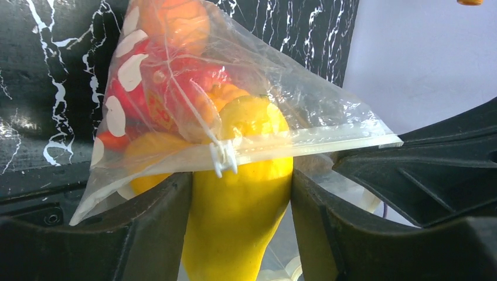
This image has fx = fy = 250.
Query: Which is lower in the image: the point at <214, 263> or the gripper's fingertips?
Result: The point at <214, 263>.
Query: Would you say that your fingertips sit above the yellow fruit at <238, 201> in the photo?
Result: Yes.
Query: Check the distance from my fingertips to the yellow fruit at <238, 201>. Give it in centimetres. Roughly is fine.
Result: 3 cm.
